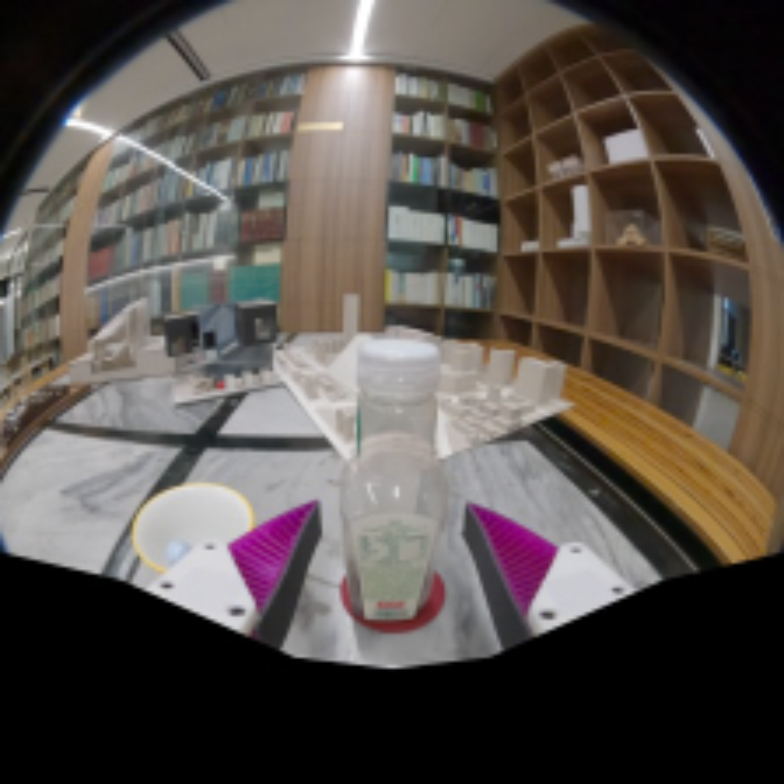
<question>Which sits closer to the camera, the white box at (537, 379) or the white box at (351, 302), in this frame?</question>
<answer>the white box at (537, 379)</answer>
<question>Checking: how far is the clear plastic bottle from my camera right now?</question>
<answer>5.5 inches</answer>
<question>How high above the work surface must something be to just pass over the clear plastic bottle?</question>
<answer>8.3 inches</answer>
